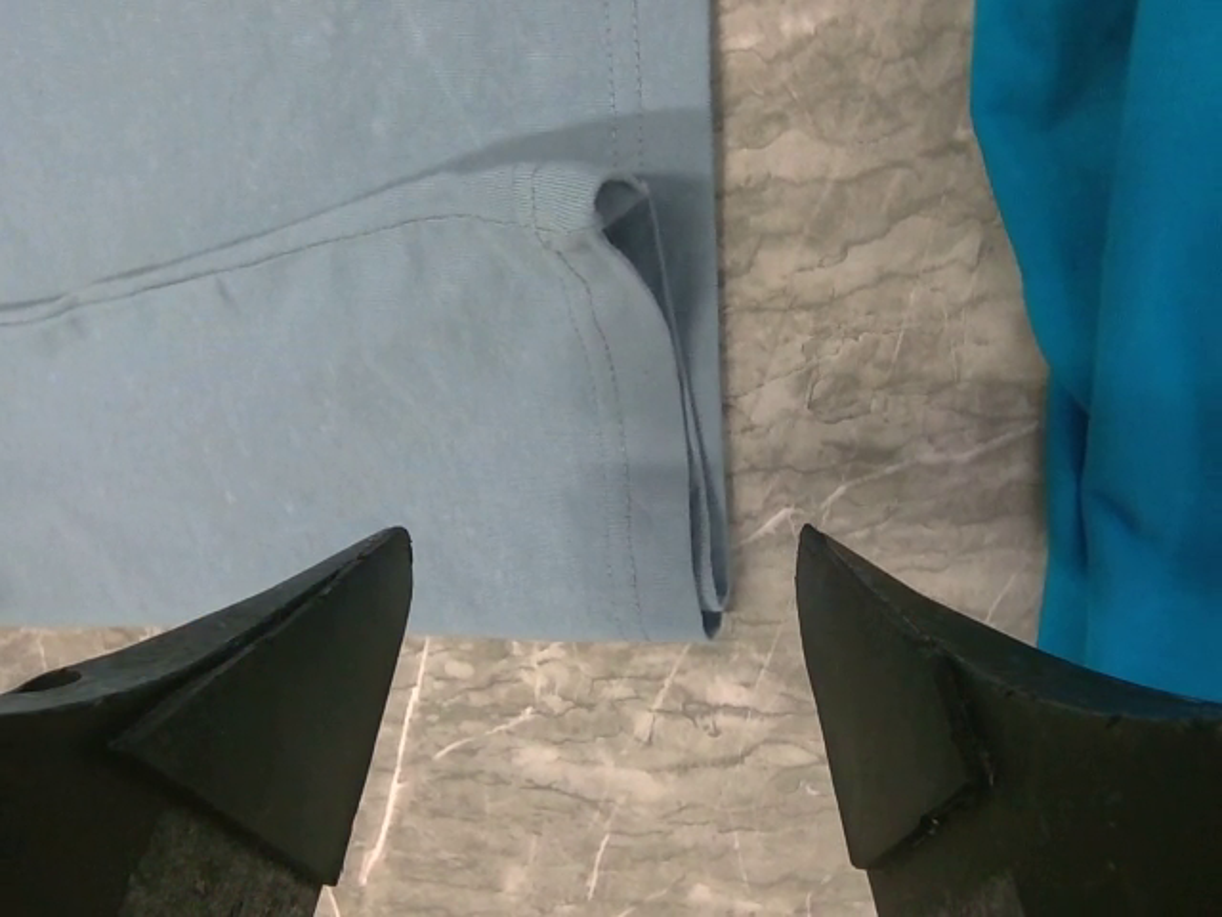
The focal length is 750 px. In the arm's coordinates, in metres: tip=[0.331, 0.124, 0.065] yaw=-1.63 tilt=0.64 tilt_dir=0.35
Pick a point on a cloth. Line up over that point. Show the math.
Cloth: at (354, 268)
Going straight down, the gripper lands at: (666, 467)
Gap right in the picture ≈ -0.087 m
Gap up in the picture ≈ 0.051 m
Picture right, in the arm's axes = (cos(yaw), sin(yaw)) = (cos(-1.63), sin(-1.63)) = (-0.059, -0.998)
Picture up, in the arm's axes = (-sin(yaw), cos(yaw)) = (0.998, -0.059)
Move = gap right * picture right + gap up * picture up = -0.087 * (-0.059, -0.998) + 0.051 * (0.998, -0.059) = (0.056, 0.084) m
Goal = tip + move = (0.331, 0.124) + (0.056, 0.084) = (0.387, 0.208) m
Distance to move = sqrt(0.056^2 + 0.084^2) = 0.101 m
Lined up before the move (within 0.02 m)? 0.101 >= 0.02, so no
